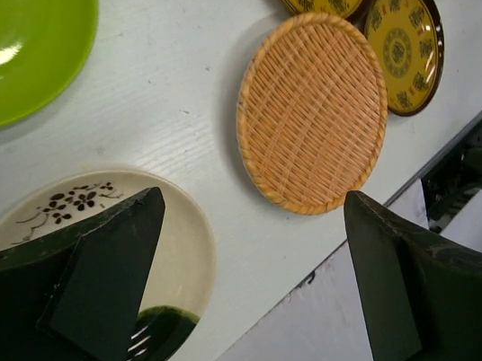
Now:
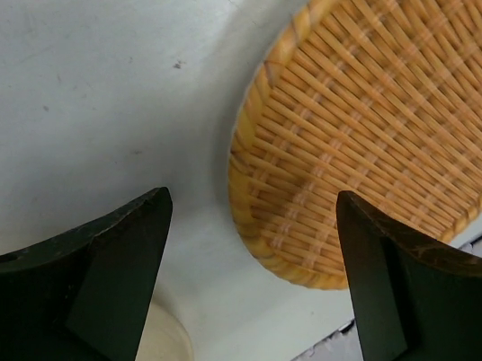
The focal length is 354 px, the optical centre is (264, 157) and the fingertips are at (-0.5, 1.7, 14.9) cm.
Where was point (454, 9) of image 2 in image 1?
[328, 50]
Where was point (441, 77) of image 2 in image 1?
[330, 85]
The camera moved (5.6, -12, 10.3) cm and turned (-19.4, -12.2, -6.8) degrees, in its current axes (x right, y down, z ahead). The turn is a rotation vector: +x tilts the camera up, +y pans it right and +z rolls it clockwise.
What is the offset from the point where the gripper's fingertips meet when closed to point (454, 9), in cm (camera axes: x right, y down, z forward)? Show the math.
Match in image 1: (328, 50)
Lens distortion: small
Corrected for the turn = (328, 50) rotated by (19.4, 12.2, 6.8) degrees = (456, -101)
Disparity in y = -101 - 9 = -110 px
Pixels from centre = -101 - 157 = -258 px
Depth = (focal length * move down - pixels from centre * move ahead) / disparity = (354 * (-12) - (-258) * 10.3) / (-110) = (-4248 - (-2657.4)) / (-110) = -1590.6 / (-110) = 14.5 cm
Right of the camera ~ 7.9 cm
Down from the camera ~ -6.2 cm
Offset = (right, down, depth) - fingertips = (7.9, -6.2, 14.5) - (-0.5, 1.7, 14.9) = (8.4, -7.9, -0.4) cm
Between the fingers? no
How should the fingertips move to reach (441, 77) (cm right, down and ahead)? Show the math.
Match in image 1: (330, 85)
Lens distortion: small
Corrected for the turn = (330, 85) rotated by (19.4, 12.2, 6.8) degrees = (448, -50)
Disparity in y = -50 - 77 = -127 px
Pixels from centre = -50 - 157 = -207 px
Depth = (focal length * move down - pixels from centre * move ahead) / disparity = (354 * (-12) - (-207) * 10.3) / (-127) = (-4248 - (-2132.1)) / (-127) = -2115.9 / (-127) = 16.7 cm
Right of the camera = (x - centre x) * depth / focal length = (441 - 264) * 16.7 / 354 = 8.3 cm
Down from the camera = (y - centre y) * depth / focal length = (77 - 157) * 16.7 / 354 = -3.8 cm
Offset = (right, down, depth) - fingertips = (8.3, -3.8, 16.7) - (-0.5, 1.7, 14.9) = (8.8, -5.5, 1.8) cm
Between the fingers? no
